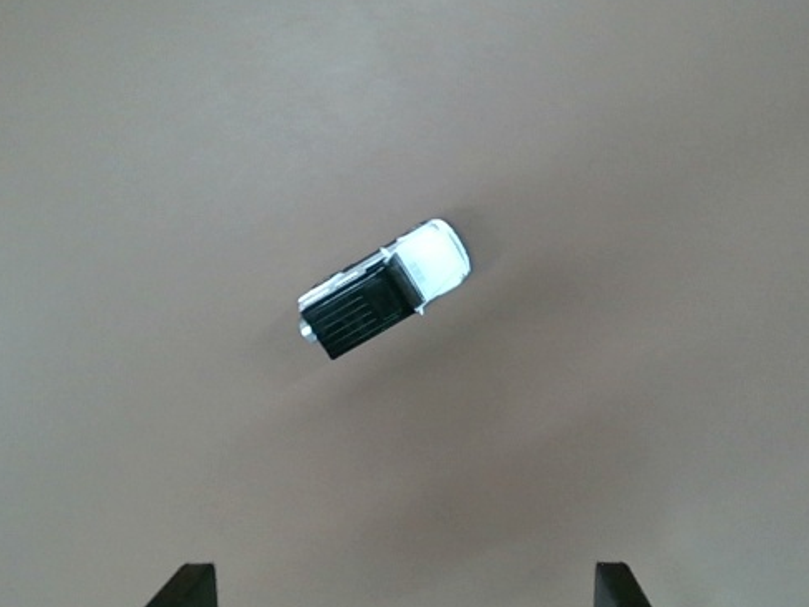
Prompt: Locate the jeep and estimate the distance from the camera (m).
Response: (x=383, y=291), 0.458 metres

